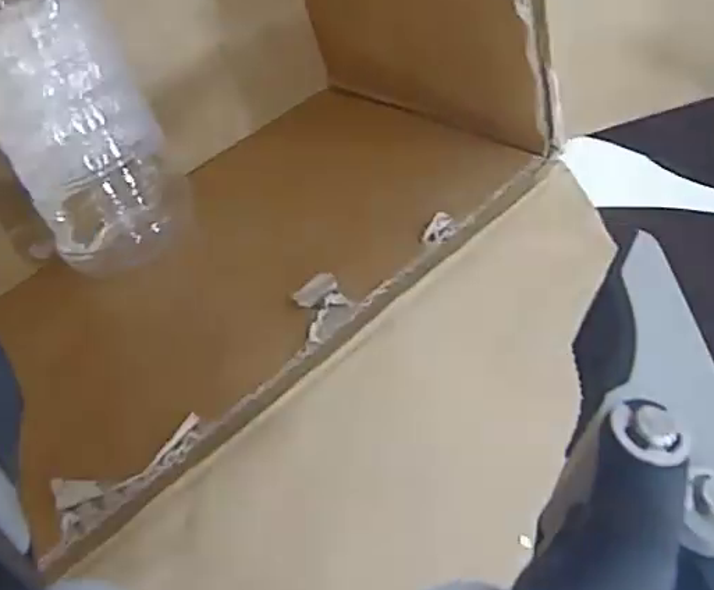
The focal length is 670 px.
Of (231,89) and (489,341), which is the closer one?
(489,341)

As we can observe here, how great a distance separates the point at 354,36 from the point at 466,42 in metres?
0.081

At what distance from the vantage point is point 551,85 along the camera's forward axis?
0.273 metres

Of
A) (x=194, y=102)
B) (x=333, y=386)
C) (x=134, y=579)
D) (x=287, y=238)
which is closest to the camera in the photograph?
(x=134, y=579)

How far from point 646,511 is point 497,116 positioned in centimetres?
24.4

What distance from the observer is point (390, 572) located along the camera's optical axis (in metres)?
0.247

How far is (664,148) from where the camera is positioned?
90.8 cm

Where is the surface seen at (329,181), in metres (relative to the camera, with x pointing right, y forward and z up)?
(-0.013, 0.316, 0.054)

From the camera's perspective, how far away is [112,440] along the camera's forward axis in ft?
0.750

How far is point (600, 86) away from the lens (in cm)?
28.1

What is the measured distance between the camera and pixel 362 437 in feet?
0.811

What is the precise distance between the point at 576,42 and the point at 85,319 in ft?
0.771

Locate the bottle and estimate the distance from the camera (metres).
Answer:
[41,63], 0.240 metres

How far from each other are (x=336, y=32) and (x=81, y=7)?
0.487 feet

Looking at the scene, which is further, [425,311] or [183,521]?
[425,311]

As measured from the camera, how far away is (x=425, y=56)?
31.0 cm

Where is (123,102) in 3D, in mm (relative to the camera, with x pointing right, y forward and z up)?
(-101, 274, 83)

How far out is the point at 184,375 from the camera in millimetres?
244
